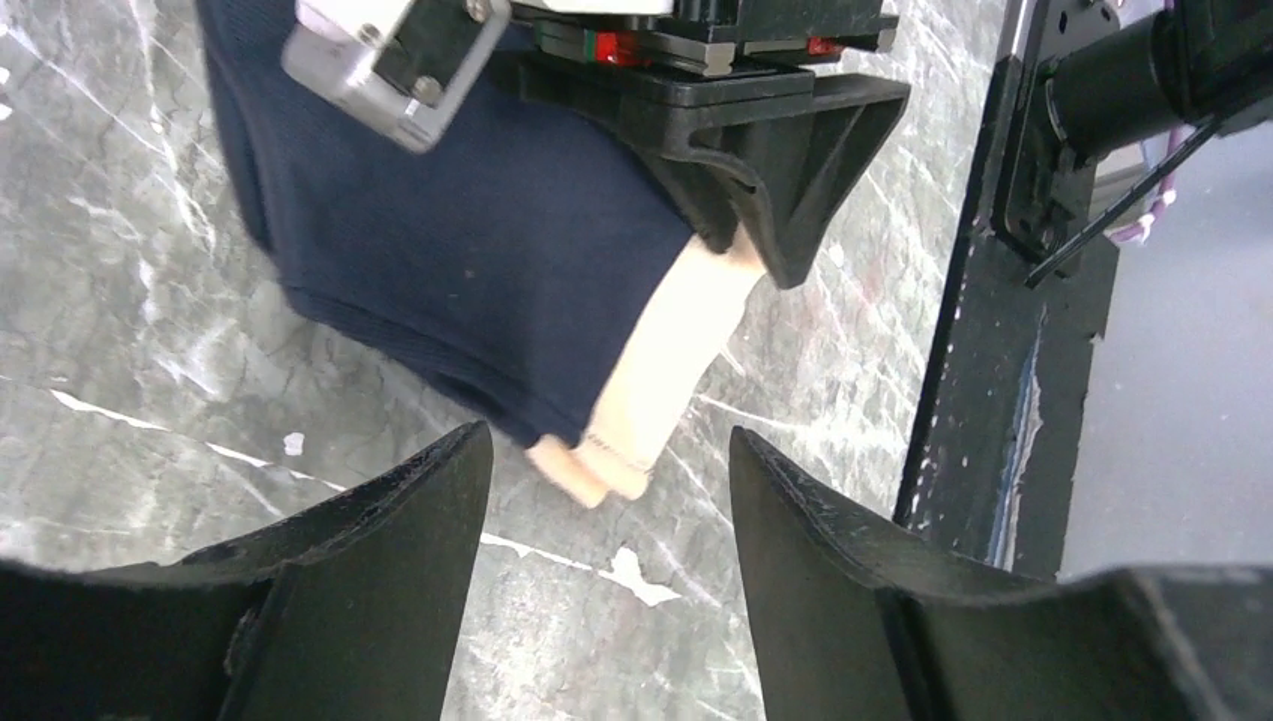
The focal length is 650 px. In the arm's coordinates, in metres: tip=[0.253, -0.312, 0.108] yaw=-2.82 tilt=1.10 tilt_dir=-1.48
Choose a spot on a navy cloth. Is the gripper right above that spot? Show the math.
Navy cloth: at (479, 254)
Where the gripper would land: (521, 450)
Error right in the picture ≈ -0.017 m
Error up in the picture ≈ 0.067 m
Picture right, in the arm's axes = (cos(yaw), sin(yaw)) = (cos(-2.82), sin(-2.82)) = (-0.949, -0.316)
Picture up, in the arm's axes = (-sin(yaw), cos(yaw)) = (0.316, -0.949)
Move = error right · picture right + error up · picture up = -0.017 · (-0.949, -0.316) + 0.067 · (0.316, -0.949) = (0.037, -0.058) m
Goal = tip + move = (0.253, -0.312) + (0.037, -0.058) = (0.290, -0.370) m
Length of the move = √(0.037² + (-0.058)²) = 0.069 m
Lined up (within 0.02 m)? 0.069 ≥ 0.02, so no
